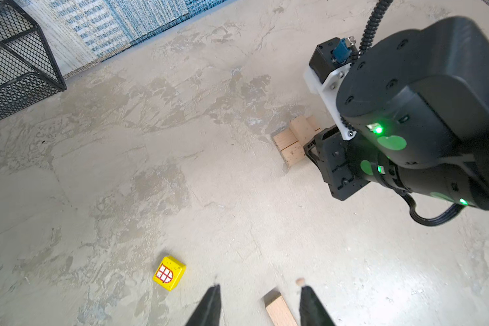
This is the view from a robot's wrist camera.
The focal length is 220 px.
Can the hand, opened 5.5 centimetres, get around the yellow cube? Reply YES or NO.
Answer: YES
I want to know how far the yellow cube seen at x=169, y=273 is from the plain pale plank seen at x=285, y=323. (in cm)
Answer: Close to 15.8 centimetres.
